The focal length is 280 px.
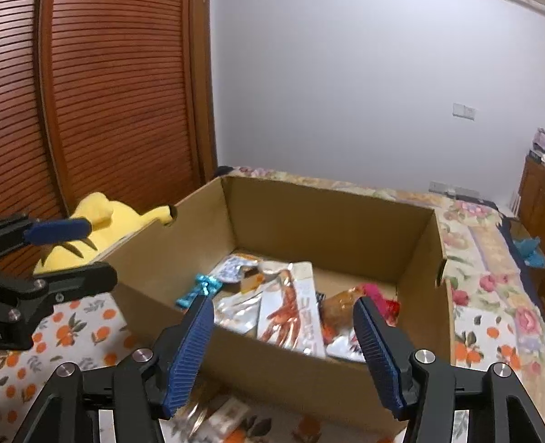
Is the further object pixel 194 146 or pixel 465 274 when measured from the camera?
pixel 194 146

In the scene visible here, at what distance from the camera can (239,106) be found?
2.138 m

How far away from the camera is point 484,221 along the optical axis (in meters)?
1.007

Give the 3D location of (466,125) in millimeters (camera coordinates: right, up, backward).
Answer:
(1339, 677, -1530)

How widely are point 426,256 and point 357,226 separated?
105 millimetres

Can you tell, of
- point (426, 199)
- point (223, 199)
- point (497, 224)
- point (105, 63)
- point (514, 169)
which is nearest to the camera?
point (223, 199)

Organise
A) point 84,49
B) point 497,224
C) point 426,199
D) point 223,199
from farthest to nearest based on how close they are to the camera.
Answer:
point 426,199 → point 497,224 → point 84,49 → point 223,199

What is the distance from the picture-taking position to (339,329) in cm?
29.2

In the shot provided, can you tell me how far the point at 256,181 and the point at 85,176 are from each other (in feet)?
2.340

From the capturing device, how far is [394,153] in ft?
6.086

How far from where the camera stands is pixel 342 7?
4.832 ft

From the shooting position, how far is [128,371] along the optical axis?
0.213ft

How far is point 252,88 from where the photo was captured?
6.634ft

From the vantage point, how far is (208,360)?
214 millimetres

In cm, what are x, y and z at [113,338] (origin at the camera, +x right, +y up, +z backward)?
(-20.3, -14.6, -29.2)

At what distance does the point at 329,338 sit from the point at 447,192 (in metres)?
2.007

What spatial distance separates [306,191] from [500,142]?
1.987 metres

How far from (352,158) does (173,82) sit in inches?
55.16

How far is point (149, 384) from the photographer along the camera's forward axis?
0.208 feet

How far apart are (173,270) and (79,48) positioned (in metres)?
0.827

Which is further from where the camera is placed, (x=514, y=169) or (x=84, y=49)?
(x=514, y=169)

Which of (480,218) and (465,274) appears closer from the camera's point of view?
(465,274)

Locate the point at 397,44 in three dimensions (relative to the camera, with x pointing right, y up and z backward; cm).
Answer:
(82.2, 119.5, -147.0)
